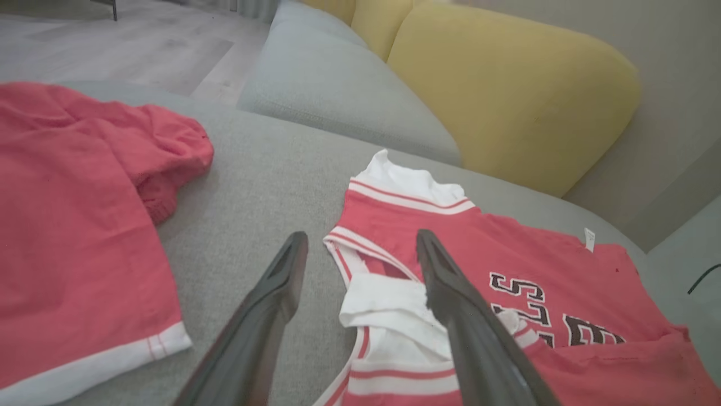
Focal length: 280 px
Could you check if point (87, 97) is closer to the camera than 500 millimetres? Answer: Yes.
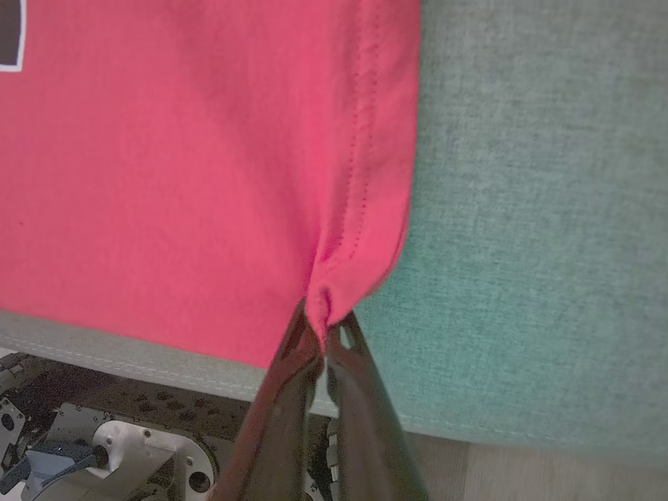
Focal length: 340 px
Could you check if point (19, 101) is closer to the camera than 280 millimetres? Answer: Yes.
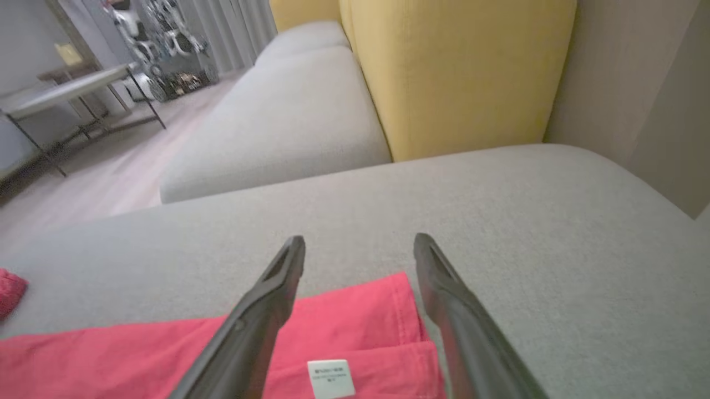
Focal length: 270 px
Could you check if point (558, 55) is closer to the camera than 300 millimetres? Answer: No.
